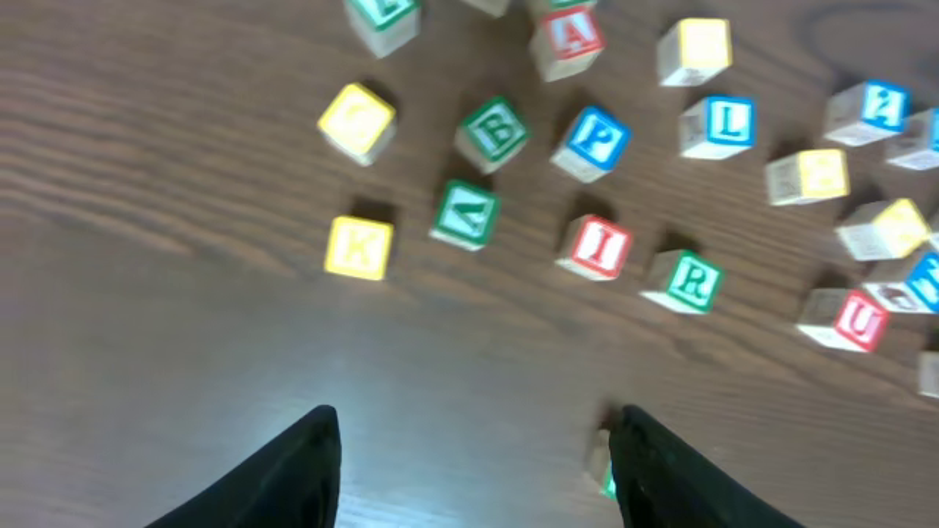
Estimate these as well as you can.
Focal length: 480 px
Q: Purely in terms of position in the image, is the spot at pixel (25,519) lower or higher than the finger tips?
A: lower
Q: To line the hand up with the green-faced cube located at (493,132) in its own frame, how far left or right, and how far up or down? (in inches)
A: 0.5 inches to the right, then 0.8 inches up
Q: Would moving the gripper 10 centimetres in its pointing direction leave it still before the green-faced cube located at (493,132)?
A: yes
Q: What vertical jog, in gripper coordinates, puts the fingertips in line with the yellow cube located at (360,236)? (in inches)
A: 1.1 inches down
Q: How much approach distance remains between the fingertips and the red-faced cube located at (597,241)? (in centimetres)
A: 18.2 centimetres
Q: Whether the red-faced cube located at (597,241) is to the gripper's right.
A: yes
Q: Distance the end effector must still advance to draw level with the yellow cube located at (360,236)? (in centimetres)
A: 16.6 centimetres
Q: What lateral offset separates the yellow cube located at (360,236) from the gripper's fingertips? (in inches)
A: 2.4 inches to the left
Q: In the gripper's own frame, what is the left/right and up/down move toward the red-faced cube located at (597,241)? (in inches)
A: 2.8 inches to the right, then 1.4 inches down
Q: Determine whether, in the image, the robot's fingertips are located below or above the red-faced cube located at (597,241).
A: below
